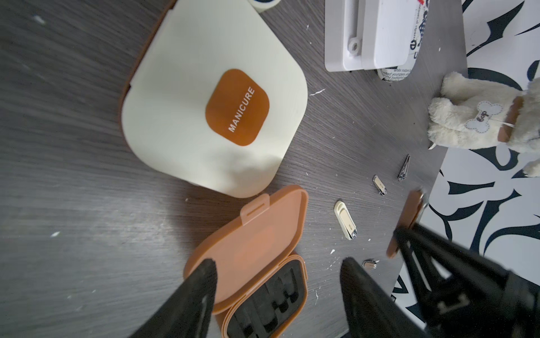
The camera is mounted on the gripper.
1. How far do I need to slide sideways to line up with the closed case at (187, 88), in cm? A rough figure will do. Digits only. Use signs: + is right.
-5
2. Going 7 centimetres along the direction the fingers point: short of the closed case still? Return a boolean.
false
3. need the TCP aimed at the closed case, camera frame up or down?
up
